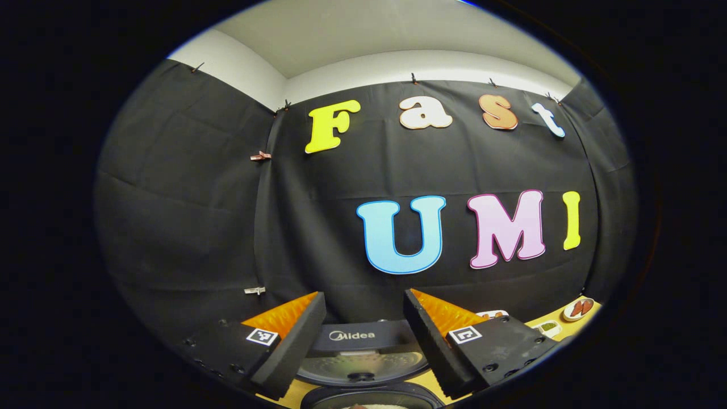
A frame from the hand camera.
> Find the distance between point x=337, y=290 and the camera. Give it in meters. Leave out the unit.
0.656
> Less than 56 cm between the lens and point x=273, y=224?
No.
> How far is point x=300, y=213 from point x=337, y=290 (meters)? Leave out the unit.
0.406
